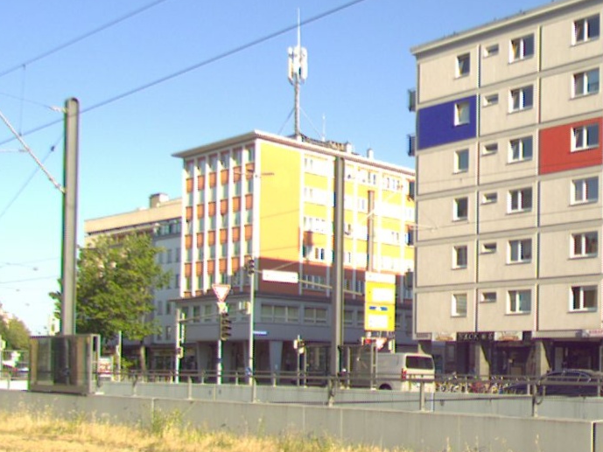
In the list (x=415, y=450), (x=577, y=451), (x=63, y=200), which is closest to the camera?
(x=577, y=451)

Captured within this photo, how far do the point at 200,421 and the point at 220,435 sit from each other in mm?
651

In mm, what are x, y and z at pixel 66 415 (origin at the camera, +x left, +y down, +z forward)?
(4646, 3777, 18677)

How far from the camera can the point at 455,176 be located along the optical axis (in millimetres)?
52126

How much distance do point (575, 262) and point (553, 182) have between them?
15.1 ft

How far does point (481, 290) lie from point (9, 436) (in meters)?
35.2

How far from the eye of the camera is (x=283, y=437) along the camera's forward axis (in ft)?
46.7

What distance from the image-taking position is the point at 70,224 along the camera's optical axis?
839 inches

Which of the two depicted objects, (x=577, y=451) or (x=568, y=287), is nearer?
(x=577, y=451)

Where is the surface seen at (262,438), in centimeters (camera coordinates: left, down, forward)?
(63, 333, 1424)

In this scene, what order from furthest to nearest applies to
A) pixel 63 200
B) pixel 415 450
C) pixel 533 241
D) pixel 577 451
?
1. pixel 533 241
2. pixel 63 200
3. pixel 415 450
4. pixel 577 451

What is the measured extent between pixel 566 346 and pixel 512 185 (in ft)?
31.2

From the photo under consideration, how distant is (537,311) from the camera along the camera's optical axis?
45.8 metres

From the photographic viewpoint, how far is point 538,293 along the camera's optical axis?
4605cm

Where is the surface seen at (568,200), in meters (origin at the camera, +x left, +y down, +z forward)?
(-14.11, -1.47, 45.24)

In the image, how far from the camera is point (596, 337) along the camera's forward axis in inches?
1679

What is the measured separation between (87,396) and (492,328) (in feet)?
107

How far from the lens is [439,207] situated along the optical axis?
52745mm

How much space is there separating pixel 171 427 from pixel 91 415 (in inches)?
156

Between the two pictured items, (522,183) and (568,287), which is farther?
(522,183)

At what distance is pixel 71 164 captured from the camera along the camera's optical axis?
842 inches

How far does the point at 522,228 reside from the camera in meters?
47.4

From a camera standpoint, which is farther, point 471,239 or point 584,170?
point 471,239
